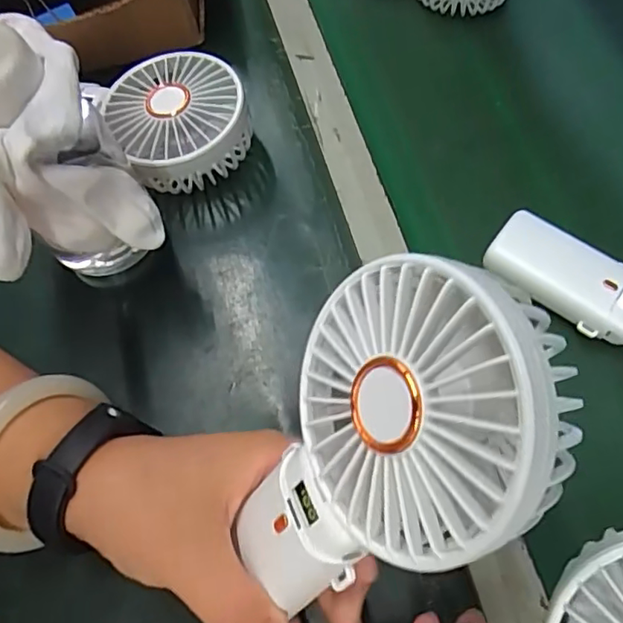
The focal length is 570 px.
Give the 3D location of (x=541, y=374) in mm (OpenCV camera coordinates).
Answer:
(58, 16, 141)

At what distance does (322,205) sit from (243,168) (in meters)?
0.07

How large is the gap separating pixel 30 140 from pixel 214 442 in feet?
0.47

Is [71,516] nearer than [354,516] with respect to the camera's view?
No

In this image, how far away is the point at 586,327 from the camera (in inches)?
12.39

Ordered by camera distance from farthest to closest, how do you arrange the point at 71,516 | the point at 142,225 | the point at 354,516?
1. the point at 142,225
2. the point at 71,516
3. the point at 354,516

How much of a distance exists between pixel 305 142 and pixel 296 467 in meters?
0.23

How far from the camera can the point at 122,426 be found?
260mm

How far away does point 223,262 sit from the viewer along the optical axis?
0.35m

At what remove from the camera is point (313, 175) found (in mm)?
363

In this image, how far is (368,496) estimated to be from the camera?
0.18m

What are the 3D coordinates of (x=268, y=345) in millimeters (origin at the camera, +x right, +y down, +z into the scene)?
(-24, 19, 330)

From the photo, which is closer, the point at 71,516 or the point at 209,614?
the point at 209,614

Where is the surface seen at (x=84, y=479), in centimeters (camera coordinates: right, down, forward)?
(-9.1, 6.7, 24.3)

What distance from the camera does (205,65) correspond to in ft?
1.14

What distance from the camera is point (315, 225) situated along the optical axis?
1.151ft

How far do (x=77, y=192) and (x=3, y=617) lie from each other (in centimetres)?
20.6

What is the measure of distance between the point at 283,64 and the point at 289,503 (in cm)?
31.2

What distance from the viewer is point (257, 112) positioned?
0.39 metres

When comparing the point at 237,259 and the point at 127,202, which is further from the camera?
the point at 237,259

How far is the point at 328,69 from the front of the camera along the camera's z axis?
1.333 feet

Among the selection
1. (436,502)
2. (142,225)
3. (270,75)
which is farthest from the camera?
(270,75)

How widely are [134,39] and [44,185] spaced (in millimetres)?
208
